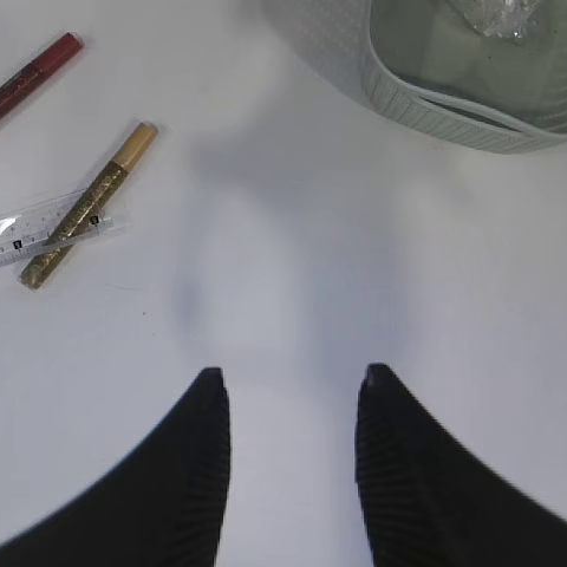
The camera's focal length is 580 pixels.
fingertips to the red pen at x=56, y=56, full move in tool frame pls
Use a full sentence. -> Go 149 mm to the left, 37 mm up and 312 mm forward.
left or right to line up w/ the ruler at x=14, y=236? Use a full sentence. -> From the hand's current position, the ruler at x=14, y=236 is to the left.
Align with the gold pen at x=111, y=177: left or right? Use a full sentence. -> Relative to the end effector, the gold pen at x=111, y=177 falls on the left.
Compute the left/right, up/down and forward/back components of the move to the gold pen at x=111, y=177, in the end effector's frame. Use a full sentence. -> Move the gripper 112 mm to the left, 34 mm down and 272 mm forward.
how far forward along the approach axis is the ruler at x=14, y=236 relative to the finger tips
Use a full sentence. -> The forward distance from the fingertips along the gripper's axis to the ruler at x=14, y=236 is 258 mm.
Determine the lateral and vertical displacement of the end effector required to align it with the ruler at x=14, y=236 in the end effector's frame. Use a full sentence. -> The gripper should go 175 mm to the left and 70 mm down.
